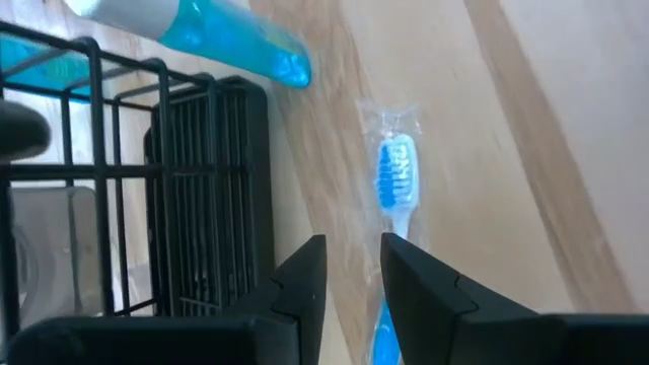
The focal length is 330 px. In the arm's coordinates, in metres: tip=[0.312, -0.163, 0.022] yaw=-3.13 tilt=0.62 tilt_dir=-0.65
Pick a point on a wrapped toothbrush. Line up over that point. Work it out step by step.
Wrapped toothbrush: pixel (399, 203)
Spot straight below the gripper: (392, 230)
Error right in the image ~ 0.003 m
Error up in the image ~ 0.012 m
Image right, in the arm's axes = (cos(yaw), sin(yaw)) = (cos(-3.13), sin(-3.13)) = (-1.000, -0.012)
Image up, in the arm's axes = (-sin(yaw), cos(yaw)) = (0.012, -1.000)
Move = error right * image right + error up * image up = 0.003 * (-1.000, -0.012) + 0.012 * (0.012, -1.000) = (-0.003, -0.012) m
New position = tip + move = (0.312, -0.163) + (-0.003, -0.012) = (0.309, -0.175) m
Distance to move = sqrt((-0.003)**2 + (-0.012)**2) = 0.012 m
Lined up before the move (within 0.02 m)? 0.012 < 0.02, so yes
